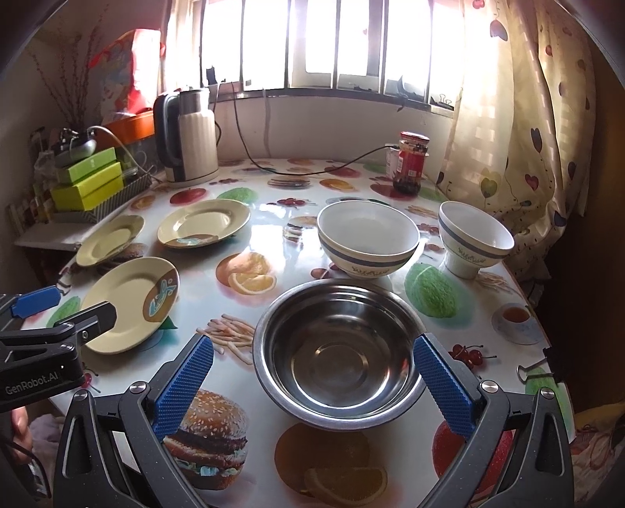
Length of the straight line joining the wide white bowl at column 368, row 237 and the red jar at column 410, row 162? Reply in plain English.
roughly 296 mm
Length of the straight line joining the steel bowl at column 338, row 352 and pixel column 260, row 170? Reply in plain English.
roughly 531 mm
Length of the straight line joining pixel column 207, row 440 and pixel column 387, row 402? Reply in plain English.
roughly 132 mm
